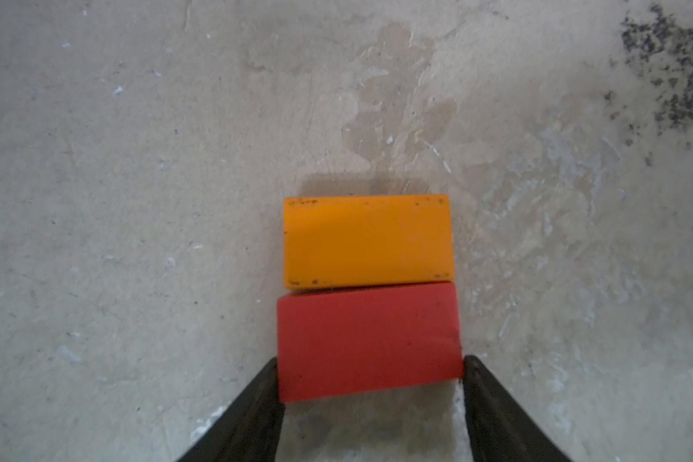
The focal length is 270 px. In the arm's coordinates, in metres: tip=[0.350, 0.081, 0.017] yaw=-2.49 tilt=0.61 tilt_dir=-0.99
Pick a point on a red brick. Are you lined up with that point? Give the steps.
Red brick: at (367, 338)
Where the gripper would land if it went straight down: (369, 374)
Offset right in the picture ~ 0.000 m
Offset up in the picture ~ 0.013 m
Picture right, in the arm's axes = (cos(yaw), sin(yaw)) = (cos(-2.49), sin(-2.49)) = (-0.795, -0.606)
Picture up, in the arm's axes = (-sin(yaw), cos(yaw)) = (0.606, -0.795)
Move = offset right * picture right + offset up * picture up = 0.000 * (-0.795, -0.606) + 0.013 * (0.606, -0.795) = (0.008, -0.010) m
New position = tip + move = (0.350, 0.081) + (0.008, -0.010) = (0.358, 0.071) m
Length of the move = sqrt(0.008**2 + (-0.010)**2) = 0.013 m
Lined up (within 0.02 m)? 0.013 < 0.02, so yes
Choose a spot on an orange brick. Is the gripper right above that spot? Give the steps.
Orange brick: at (367, 239)
Where the gripper would land if it went straight down: (369, 374)
Offset right in the picture ~ 0.000 m
Offset up in the picture ~ 0.043 m
Picture right, in the arm's axes = (cos(yaw), sin(yaw)) = (cos(-2.49), sin(-2.49)) = (-0.795, -0.606)
Picture up, in the arm's axes = (-sin(yaw), cos(yaw)) = (0.606, -0.795)
Move = offset right * picture right + offset up * picture up = 0.000 * (-0.795, -0.606) + 0.043 * (0.606, -0.795) = (0.026, -0.034) m
New position = tip + move = (0.350, 0.081) + (0.026, -0.034) = (0.376, 0.047) m
Length of the move = sqrt(0.026**2 + (-0.034)**2) = 0.043 m
Lined up (within 0.02 m)? 0.043 >= 0.02, so no
